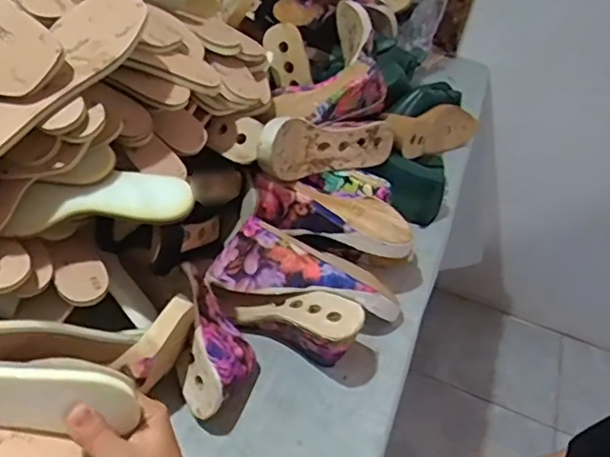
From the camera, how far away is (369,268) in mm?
809

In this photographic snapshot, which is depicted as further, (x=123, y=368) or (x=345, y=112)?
(x=345, y=112)

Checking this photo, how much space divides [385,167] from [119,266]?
399 millimetres

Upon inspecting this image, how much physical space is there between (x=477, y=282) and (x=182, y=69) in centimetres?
132.5

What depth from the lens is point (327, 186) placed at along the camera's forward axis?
813mm

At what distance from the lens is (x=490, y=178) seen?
151.9 centimetres

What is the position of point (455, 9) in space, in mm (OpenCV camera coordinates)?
(327, -476, 1237)

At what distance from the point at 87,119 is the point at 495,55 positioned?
1.033 meters

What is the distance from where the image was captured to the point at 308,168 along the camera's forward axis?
2.579 feet

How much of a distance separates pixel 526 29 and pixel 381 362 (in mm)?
812

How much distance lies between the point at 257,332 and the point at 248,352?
2.18 inches

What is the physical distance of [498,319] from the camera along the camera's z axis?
1.746 meters

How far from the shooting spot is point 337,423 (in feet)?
2.182

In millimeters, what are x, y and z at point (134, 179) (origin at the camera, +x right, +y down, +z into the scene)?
(-176, -50, 583)

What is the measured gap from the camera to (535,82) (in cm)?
130.8

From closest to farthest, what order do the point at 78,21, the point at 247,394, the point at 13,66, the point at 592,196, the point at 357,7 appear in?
the point at 13,66 → the point at 78,21 → the point at 247,394 → the point at 357,7 → the point at 592,196

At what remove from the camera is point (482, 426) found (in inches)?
60.50

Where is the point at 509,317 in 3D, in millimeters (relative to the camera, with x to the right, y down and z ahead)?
(610, 265, 1758)

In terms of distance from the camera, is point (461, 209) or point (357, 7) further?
point (461, 209)

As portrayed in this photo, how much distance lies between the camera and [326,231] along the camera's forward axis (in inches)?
29.03

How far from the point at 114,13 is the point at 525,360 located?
146.6 centimetres

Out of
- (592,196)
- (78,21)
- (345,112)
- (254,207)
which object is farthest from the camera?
(592,196)

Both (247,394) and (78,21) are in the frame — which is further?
(247,394)
